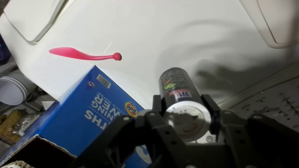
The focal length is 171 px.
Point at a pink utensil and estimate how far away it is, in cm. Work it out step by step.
Position in the image: (81, 54)
Endpoints: (49, 50), (121, 58)
Apparent size = √((121 - 49)² + (58 - 50)²) = 72 px
Actual size ≈ 19.4 cm
Distance from the camera = focal length · actual size / apparent size = 171 · 19.4 / 72 = 46.1 cm
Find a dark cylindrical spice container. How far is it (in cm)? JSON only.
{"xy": [176, 81], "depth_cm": 17.2}
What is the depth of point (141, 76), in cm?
45.7
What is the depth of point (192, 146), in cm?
9.5
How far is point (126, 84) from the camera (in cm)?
47.3
